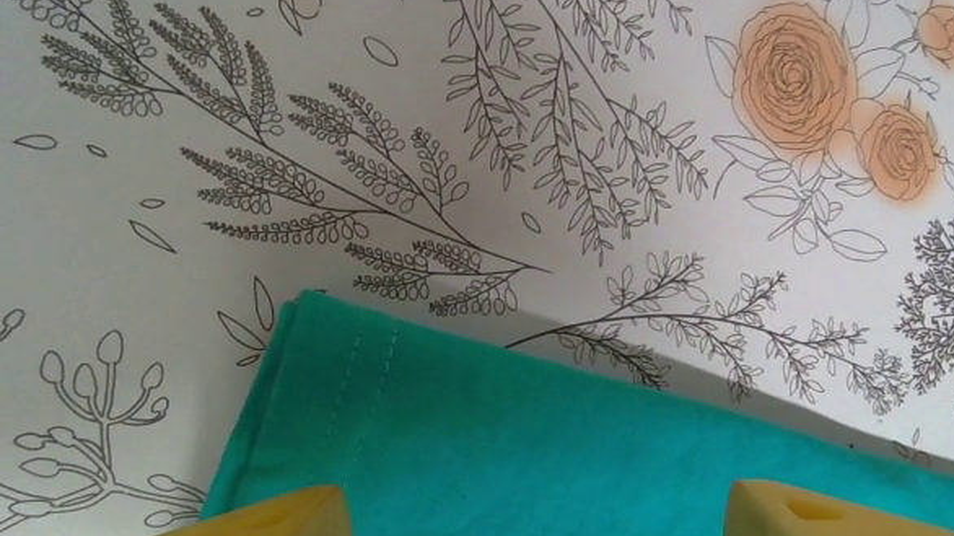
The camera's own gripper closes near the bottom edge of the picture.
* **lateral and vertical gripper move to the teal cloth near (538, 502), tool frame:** Right 0.1cm and down 3.2cm.
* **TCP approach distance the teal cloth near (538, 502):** 3.3cm.
